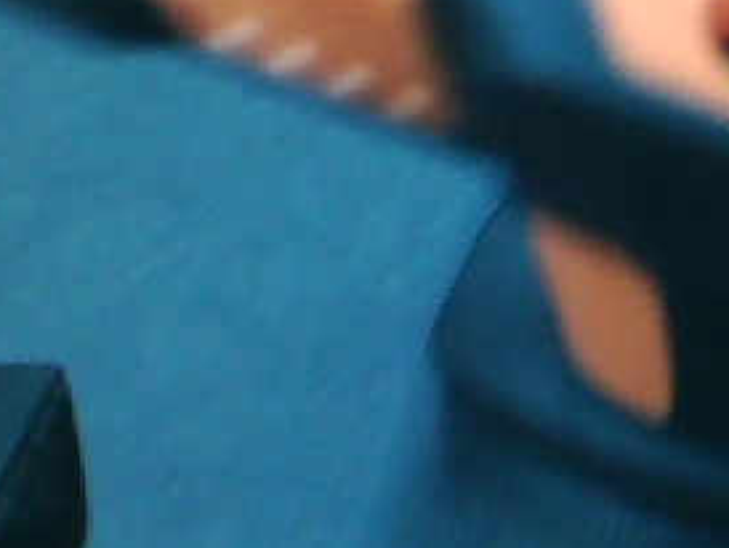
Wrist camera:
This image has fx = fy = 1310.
| more distant: the spot at pixel (280, 51) or the spot at pixel (437, 317) | the spot at pixel (437, 317) |
| depth of the spot at pixel (182, 434) | 0.251 m |
| viewer distance to the spot at pixel (192, 312) | 0.260 m |
| the spot at pixel (219, 514) observed depth | 0.243 m |
